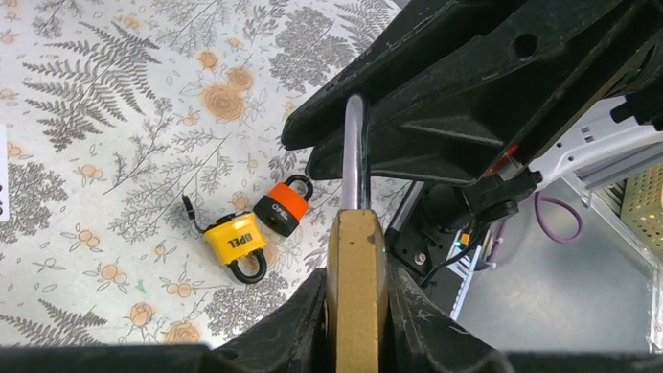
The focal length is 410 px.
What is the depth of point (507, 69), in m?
0.13
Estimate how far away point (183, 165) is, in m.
0.41
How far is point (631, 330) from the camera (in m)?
0.69
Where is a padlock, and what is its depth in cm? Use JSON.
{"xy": [281, 208], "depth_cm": 41.6}
